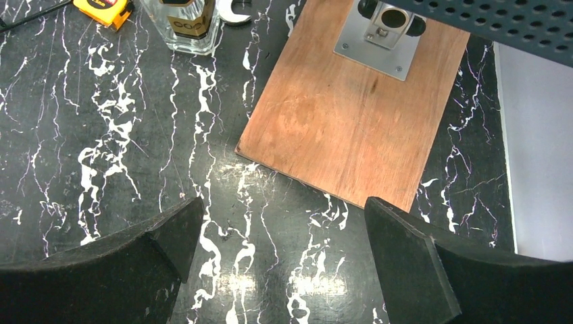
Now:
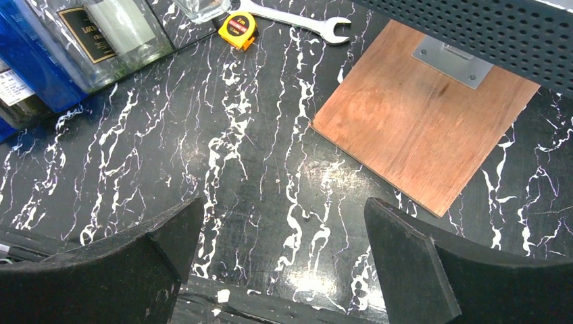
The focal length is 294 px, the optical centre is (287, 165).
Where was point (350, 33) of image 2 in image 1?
[252, 10]
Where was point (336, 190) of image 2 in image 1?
[256, 196]
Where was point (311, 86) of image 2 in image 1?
[211, 73]
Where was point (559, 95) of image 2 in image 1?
[461, 75]
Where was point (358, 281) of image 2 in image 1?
[294, 299]
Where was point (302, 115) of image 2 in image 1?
[204, 109]
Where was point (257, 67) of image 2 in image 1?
[138, 51]
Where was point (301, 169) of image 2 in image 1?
[210, 176]
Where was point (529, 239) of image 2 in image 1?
[453, 220]
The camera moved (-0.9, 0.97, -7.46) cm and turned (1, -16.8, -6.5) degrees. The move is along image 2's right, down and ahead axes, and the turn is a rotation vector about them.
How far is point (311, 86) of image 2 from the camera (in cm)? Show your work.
Same point in image 1: (211, 73)
Lens distortion: small
With the camera's turn undone = (211, 73) rotated by (-1, 16.8, 6.5) degrees = (309, 78)
Parallax in y = 78 − 86 = -8 px, too small to triangulate
Depth by eye ≈ 46.0 cm
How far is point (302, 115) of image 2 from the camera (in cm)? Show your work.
Same point in image 1: (204, 109)
Lens distortion: small
With the camera's turn undone = (204, 109) rotated by (-1, 16.8, 6.5) degrees = (299, 112)
Parallax in x = 299 − 302 = -3 px, too small to triangulate
Depth by eye ≈ 45.4 cm
